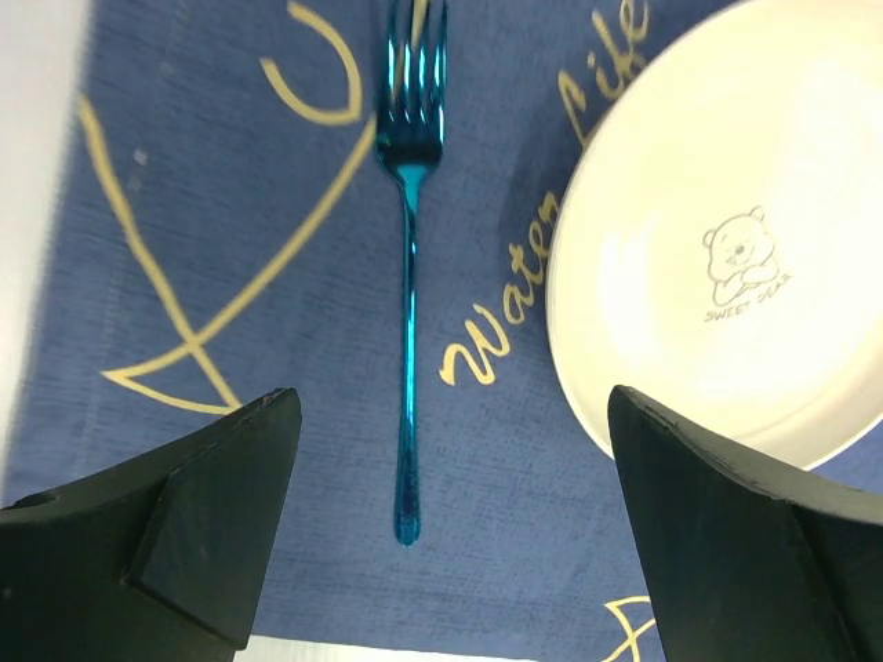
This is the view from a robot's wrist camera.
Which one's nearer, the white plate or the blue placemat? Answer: the blue placemat
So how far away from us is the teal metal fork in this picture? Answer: ~18.4 centimeters
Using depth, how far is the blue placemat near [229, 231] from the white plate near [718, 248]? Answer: ~19.2 centimeters
